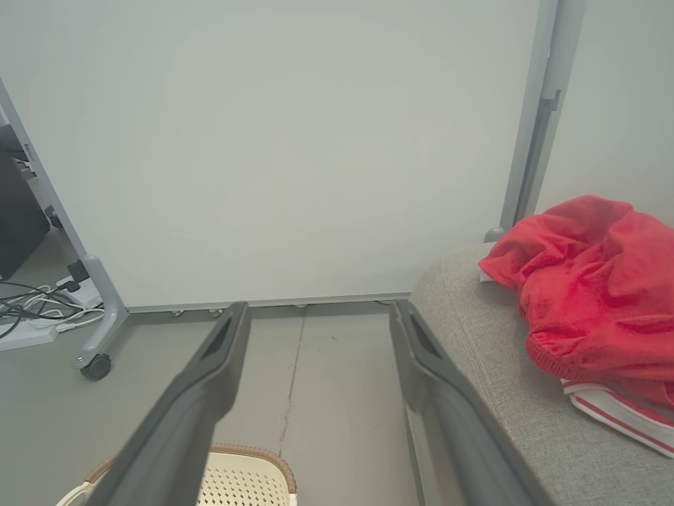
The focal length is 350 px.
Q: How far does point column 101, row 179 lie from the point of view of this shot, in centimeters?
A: 71.2 centimeters
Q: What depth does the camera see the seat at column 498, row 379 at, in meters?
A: 0.308 meters
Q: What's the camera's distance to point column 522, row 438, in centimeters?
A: 25.8 centimeters
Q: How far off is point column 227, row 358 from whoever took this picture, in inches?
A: 3.2 inches
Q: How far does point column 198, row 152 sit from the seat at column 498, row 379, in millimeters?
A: 653 millimeters
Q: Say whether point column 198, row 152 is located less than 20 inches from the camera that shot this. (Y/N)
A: N
